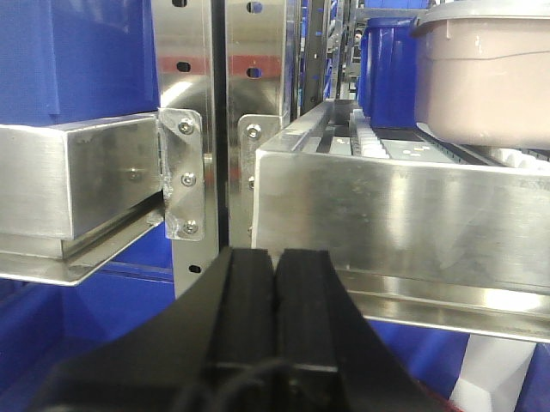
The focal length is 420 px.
Q1. Which is closest to the camera between the point at column 180, row 109 and the point at column 520, row 44?
A1. point at column 180, row 109

Q2. Depth check: which is nearer the camera, the point at column 430, row 32 or the point at column 484, row 393?
A2. point at column 430, row 32

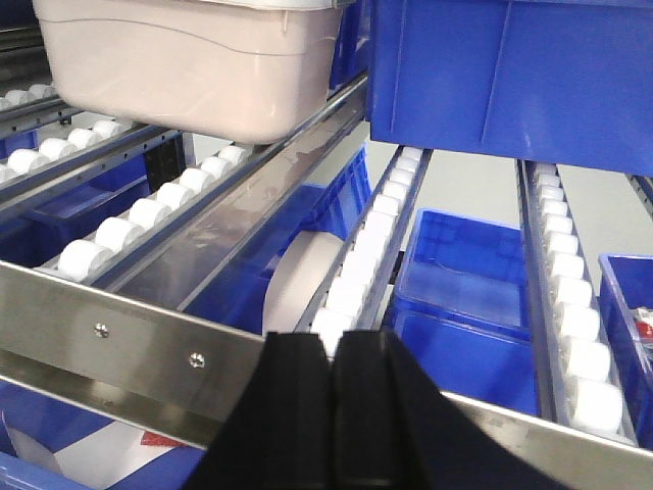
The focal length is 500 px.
Q3. Which is closest to the camera between the point at column 103, row 392 and the point at column 438, row 347?
A3. point at column 103, row 392

Q4. Depth check: which is nearer the camera, the point at column 445, row 133 or the point at column 247, row 377?
A4. point at column 247, row 377

